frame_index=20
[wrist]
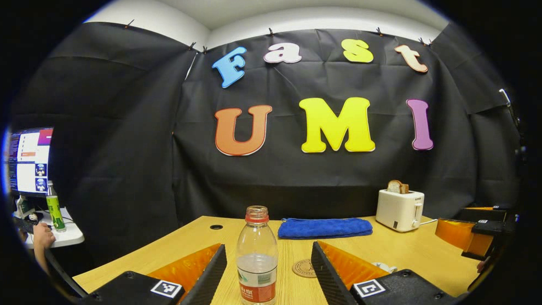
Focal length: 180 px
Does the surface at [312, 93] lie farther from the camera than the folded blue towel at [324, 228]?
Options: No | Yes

Yes

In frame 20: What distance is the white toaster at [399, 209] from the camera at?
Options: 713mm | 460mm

460mm

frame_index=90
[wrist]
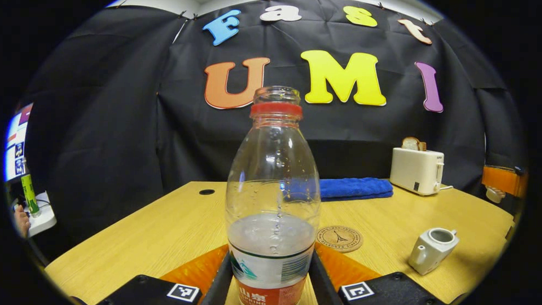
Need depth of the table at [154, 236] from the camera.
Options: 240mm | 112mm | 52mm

240mm

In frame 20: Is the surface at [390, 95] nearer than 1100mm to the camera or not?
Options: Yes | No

Yes

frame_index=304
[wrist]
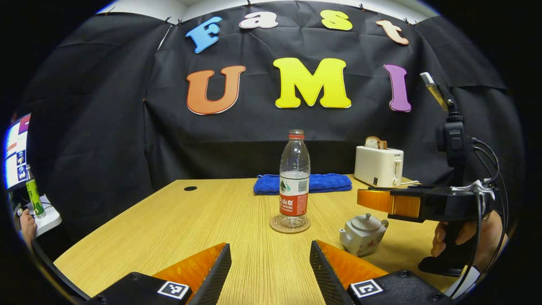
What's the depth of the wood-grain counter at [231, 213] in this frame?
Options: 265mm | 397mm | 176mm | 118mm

397mm

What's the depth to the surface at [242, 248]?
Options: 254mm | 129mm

254mm

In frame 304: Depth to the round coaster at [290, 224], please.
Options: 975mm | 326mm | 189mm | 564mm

326mm

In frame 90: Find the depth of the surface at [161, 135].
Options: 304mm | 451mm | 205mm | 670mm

670mm

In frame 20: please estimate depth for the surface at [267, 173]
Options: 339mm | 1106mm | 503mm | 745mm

745mm

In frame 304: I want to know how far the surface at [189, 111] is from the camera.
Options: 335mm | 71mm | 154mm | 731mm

731mm

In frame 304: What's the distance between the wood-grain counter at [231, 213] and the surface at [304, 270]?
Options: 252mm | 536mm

252mm

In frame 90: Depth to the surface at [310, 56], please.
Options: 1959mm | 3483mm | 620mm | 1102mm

620mm

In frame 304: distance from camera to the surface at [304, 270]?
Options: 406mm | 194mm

194mm

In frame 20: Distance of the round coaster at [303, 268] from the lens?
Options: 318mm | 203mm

318mm

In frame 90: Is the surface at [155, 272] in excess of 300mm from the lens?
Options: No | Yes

No

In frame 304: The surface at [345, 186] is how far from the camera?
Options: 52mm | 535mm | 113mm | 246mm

535mm

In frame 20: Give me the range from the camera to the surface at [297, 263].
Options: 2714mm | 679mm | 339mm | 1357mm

339mm

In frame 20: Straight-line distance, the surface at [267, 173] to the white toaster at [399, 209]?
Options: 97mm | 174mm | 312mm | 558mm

558mm

